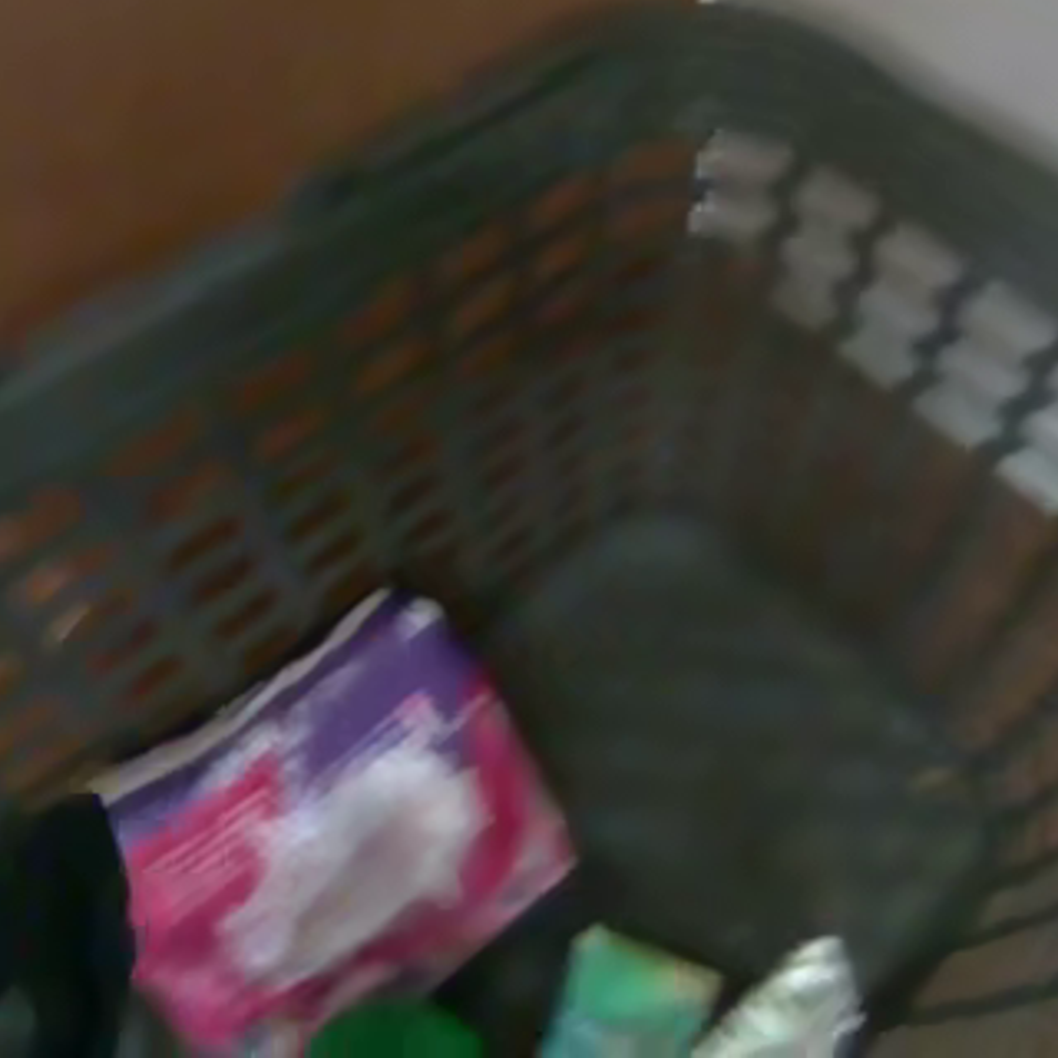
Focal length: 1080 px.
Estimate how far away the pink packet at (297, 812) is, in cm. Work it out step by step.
Actual size: about 11.1 cm
Opposite edges: (229, 712), (413, 982)
Size in the image = sqrt((413 - 229)^2 + (982 - 712)^2) = 327 px
Depth = focal length * actual size / size in the image = 1080 * 11.1 / 327 = 36.7 cm
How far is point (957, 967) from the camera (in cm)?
38.6
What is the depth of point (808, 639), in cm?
48.6
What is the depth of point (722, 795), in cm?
45.0
